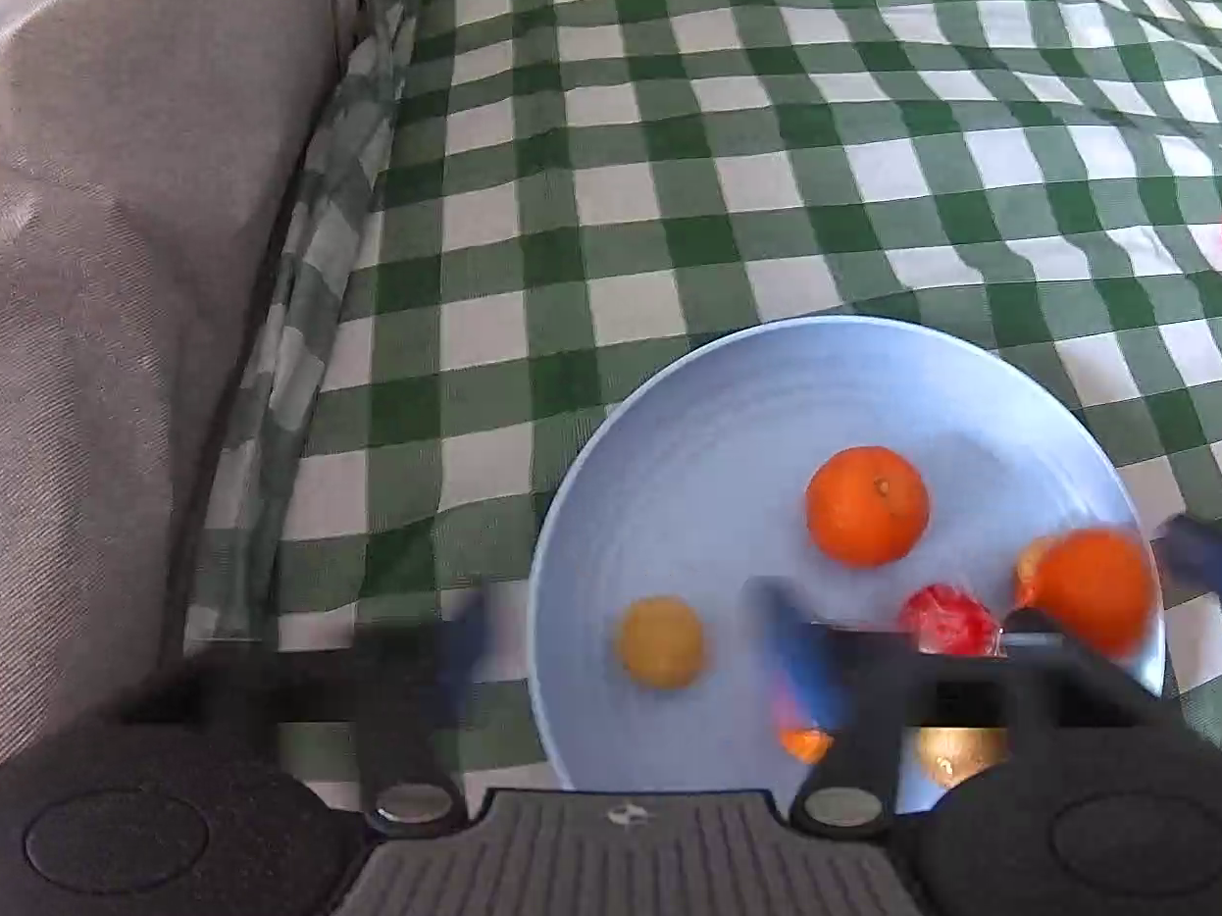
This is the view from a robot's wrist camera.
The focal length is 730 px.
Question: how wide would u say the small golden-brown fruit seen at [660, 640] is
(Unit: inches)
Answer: 1.0

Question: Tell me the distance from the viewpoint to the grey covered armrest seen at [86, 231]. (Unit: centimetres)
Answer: 16.4

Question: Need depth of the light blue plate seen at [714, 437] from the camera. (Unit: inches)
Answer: 9.0

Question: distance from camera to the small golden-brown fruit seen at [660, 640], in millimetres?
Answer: 195

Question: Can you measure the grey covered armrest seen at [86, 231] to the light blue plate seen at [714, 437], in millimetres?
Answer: 205

